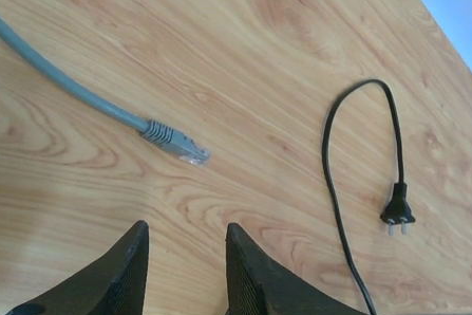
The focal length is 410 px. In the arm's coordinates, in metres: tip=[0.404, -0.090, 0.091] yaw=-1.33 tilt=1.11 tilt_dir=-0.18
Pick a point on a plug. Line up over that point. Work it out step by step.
Plug: at (397, 212)
Spot straight below the gripper: (88, 230)
Offset right in the picture ≈ 0.315 m
Offset up in the picture ≈ 0.012 m
Picture right, in the arm's axes = (cos(yaw), sin(yaw)) = (cos(-1.33), sin(-1.33)) = (0.238, -0.971)
Picture up, in the arm's axes = (-sin(yaw), cos(yaw)) = (0.971, 0.238)
Move = offset right · picture right + offset up · picture up = 0.315 · (0.238, -0.971) + 0.012 · (0.971, 0.238) = (0.087, -0.303) m
Target = tip + move = (0.404, -0.090) + (0.087, -0.303) = (0.491, -0.393) m
Distance to move = √(0.087² + (-0.303)²) = 0.315 m
Lined up to begin with (within 0.02 m)? 0.315 ≥ 0.02, so no
